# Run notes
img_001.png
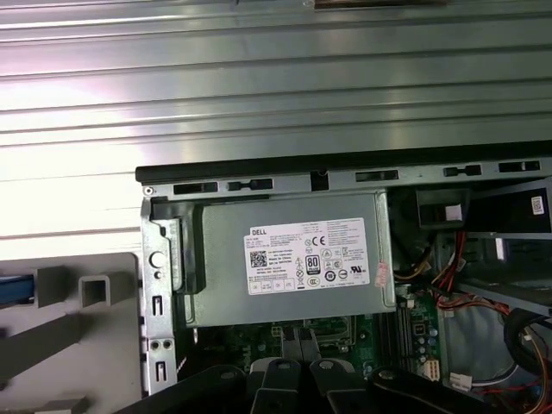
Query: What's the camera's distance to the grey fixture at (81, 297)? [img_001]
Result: about 0.320 metres
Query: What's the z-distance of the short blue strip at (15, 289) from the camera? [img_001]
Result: about 0.303 metres
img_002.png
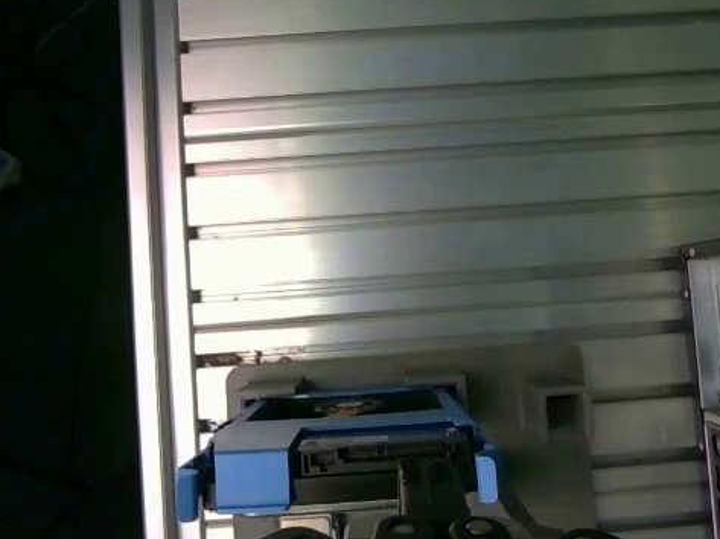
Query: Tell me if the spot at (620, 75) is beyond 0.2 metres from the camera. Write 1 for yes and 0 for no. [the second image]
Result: 1
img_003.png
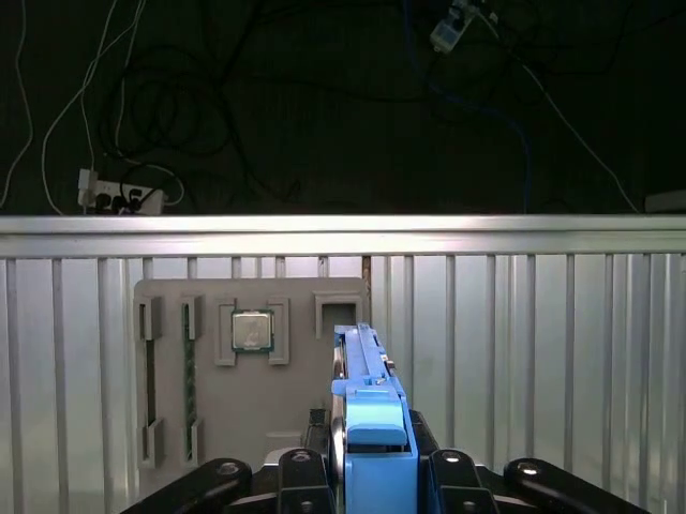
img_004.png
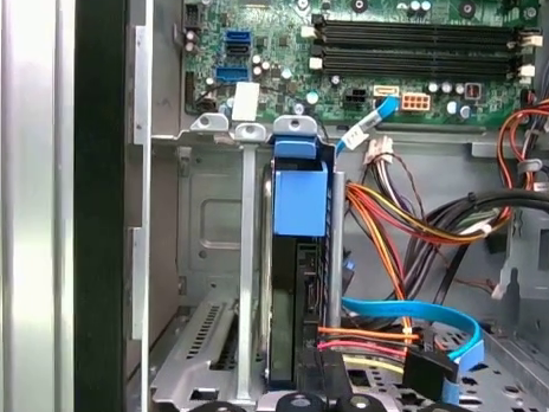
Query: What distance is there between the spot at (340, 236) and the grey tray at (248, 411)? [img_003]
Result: about 0.179 metres
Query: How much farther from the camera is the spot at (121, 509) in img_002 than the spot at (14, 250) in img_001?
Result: 0.818 metres
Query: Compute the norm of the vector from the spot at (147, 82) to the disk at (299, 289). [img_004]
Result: about 0.104 metres
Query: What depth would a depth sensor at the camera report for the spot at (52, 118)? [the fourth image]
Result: about 0.347 metres
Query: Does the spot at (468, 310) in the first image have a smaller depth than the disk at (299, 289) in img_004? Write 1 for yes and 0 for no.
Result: 0
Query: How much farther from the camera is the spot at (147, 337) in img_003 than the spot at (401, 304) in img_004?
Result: 0.115 metres
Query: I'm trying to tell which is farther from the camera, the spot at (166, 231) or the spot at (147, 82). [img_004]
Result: the spot at (166, 231)
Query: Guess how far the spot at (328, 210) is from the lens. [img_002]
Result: about 0.376 metres
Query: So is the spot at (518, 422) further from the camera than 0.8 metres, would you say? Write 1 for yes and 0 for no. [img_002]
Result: 0
